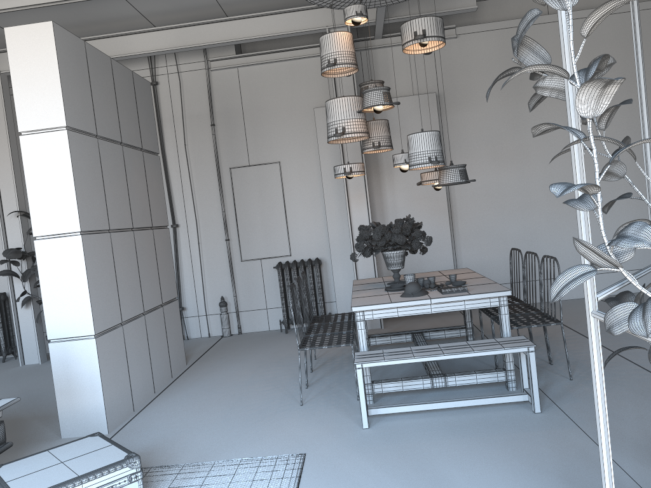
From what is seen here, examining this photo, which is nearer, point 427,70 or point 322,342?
point 322,342

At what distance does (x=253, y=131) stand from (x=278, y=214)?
1.21 meters

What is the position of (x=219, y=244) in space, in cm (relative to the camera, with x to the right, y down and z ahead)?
(-150, 0, 801)

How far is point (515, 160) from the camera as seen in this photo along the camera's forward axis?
7.70 metres

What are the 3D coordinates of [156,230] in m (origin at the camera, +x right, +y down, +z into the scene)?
(-1.80, -0.15, 6.01)

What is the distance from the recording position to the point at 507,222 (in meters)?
7.76

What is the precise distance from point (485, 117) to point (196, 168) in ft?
13.3

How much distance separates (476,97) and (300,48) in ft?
8.21

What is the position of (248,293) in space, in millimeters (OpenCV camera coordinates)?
(-1090, 701, 8021)

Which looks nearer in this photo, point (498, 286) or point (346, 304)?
point (498, 286)

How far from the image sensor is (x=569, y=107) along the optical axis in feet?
5.40

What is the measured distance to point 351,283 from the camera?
7.75 m

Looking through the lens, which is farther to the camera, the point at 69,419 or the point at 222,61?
the point at 222,61

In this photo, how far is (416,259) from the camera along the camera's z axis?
7.68 meters

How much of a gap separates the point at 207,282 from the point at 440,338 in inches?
136

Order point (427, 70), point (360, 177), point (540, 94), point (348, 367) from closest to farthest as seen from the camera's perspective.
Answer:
point (540, 94) → point (348, 367) → point (360, 177) → point (427, 70)

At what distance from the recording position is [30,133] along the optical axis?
4.39 meters

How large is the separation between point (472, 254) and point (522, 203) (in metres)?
0.98

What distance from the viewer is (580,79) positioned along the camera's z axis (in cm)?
134

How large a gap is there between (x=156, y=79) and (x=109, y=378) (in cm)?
483

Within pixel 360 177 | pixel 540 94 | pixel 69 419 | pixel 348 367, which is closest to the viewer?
pixel 540 94

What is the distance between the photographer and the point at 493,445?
11.4 feet

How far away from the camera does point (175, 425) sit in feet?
14.7
